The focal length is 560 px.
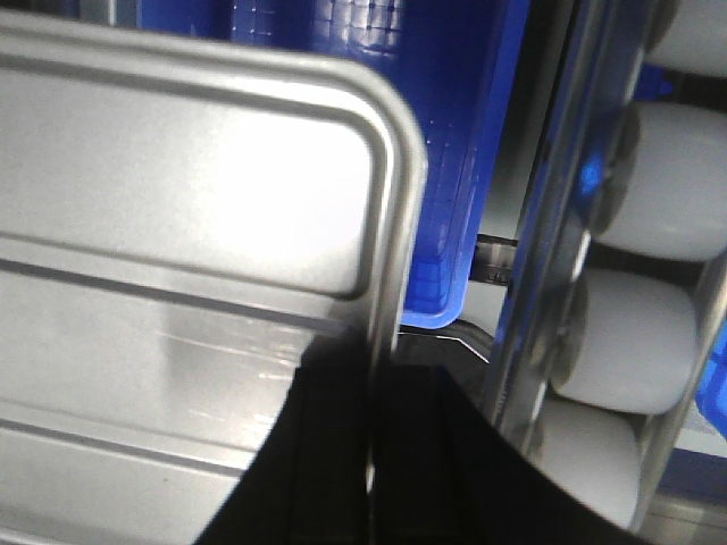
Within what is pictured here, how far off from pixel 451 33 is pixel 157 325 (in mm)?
580

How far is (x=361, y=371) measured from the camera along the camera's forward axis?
0.345ft

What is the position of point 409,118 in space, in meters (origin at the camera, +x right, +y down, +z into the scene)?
(0.008, -0.023, 0.096)

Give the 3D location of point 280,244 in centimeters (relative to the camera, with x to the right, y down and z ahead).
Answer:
(-1.6, -0.2, 11.0)

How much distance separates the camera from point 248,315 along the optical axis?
0.382 ft

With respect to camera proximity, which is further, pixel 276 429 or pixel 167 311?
pixel 167 311

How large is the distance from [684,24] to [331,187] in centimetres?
7.2

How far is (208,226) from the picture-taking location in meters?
0.112

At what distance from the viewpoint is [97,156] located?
111 mm

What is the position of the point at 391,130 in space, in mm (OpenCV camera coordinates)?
(5, -21, 97)

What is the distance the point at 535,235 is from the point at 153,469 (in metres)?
0.115

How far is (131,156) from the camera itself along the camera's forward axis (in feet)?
0.359

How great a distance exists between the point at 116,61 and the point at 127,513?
0.393 feet

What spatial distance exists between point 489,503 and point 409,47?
2.029 ft

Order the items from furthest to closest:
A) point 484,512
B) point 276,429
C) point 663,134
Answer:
point 663,134 > point 276,429 > point 484,512

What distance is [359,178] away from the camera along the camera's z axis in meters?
0.102

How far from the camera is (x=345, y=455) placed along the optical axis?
3.14 inches

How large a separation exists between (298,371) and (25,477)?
102mm

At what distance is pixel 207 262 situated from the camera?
0.375 ft

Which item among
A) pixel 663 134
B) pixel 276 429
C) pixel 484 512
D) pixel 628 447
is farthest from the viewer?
pixel 628 447

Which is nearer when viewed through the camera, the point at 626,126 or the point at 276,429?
the point at 276,429

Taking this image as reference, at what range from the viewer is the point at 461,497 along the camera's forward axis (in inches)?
2.90
